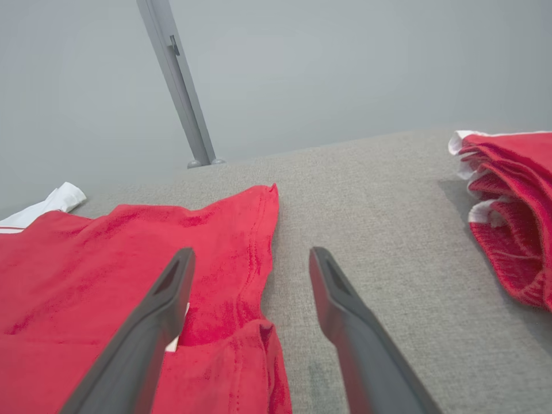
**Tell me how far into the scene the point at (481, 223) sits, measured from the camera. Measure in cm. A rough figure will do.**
21 centimeters

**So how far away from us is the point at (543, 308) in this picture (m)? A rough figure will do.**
0.16 meters

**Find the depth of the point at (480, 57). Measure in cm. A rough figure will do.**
60 centimeters

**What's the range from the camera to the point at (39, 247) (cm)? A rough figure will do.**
26 centimeters

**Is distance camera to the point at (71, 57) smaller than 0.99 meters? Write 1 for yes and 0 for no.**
1

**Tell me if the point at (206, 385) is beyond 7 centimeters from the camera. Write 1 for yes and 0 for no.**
1

